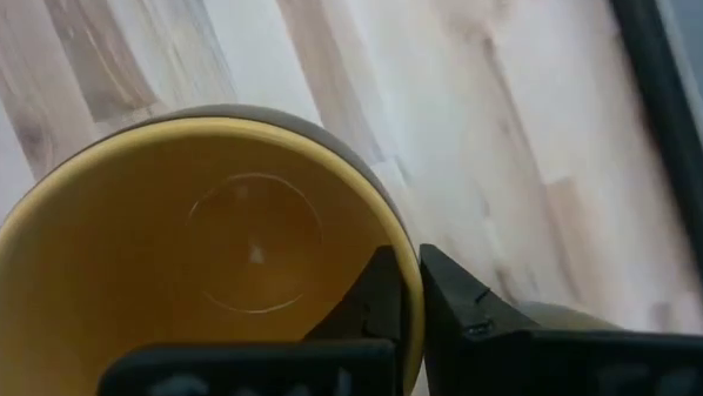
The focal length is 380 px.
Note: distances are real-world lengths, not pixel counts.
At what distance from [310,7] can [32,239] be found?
0.220 meters

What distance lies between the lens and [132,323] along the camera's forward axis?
12.0cm

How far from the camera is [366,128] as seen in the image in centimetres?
25.6

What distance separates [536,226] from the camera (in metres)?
0.268

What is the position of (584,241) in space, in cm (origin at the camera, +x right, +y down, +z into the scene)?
(17.1, 3.2, 27.2)

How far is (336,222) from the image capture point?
0.146 m

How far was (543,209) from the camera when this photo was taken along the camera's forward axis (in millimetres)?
269

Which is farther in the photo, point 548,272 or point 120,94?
point 548,272

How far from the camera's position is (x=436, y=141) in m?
0.261

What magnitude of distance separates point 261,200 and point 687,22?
0.353m

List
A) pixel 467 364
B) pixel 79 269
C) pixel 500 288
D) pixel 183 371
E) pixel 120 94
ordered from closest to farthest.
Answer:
1. pixel 183 371
2. pixel 467 364
3. pixel 79 269
4. pixel 120 94
5. pixel 500 288

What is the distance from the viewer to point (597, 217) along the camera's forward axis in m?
0.274

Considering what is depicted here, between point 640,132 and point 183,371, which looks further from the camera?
point 640,132

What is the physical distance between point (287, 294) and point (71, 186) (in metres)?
0.095

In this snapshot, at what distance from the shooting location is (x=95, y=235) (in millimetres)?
103

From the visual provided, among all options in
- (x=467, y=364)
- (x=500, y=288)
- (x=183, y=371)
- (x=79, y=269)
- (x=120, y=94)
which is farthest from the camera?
(x=500, y=288)

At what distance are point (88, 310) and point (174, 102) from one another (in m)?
0.171

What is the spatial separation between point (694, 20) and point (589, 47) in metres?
0.097

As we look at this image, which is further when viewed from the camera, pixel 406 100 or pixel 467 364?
pixel 406 100

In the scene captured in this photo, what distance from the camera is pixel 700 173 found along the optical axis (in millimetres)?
267

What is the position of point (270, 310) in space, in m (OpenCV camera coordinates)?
(-0.033, 0.046, 0.158)

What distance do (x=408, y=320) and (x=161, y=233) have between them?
0.096 meters

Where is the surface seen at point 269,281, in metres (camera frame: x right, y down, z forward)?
(-0.034, 0.035, 0.159)
